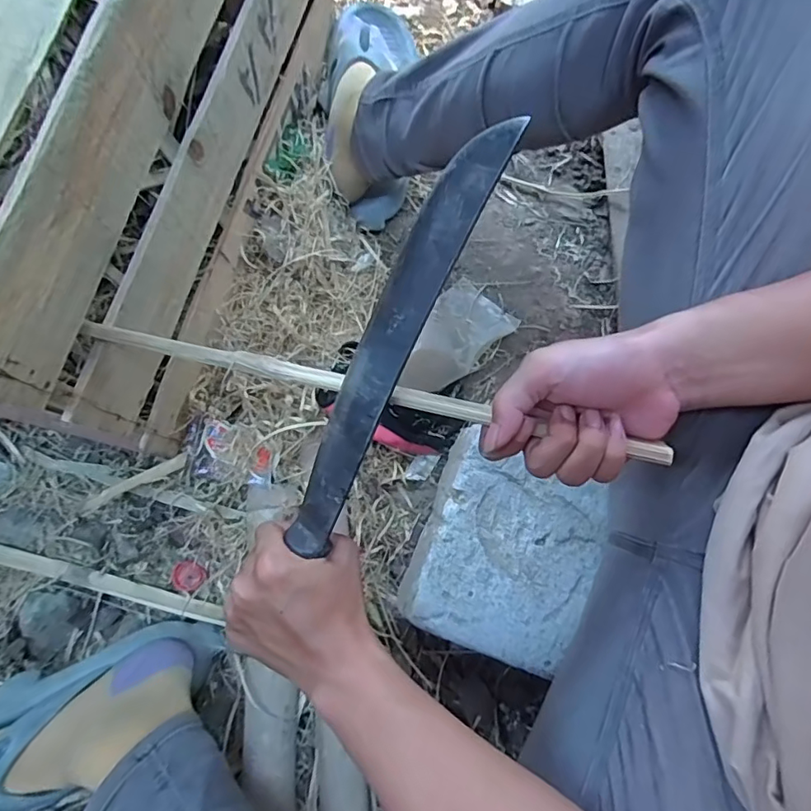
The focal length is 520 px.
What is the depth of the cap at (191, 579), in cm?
57.9
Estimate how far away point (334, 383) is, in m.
0.342
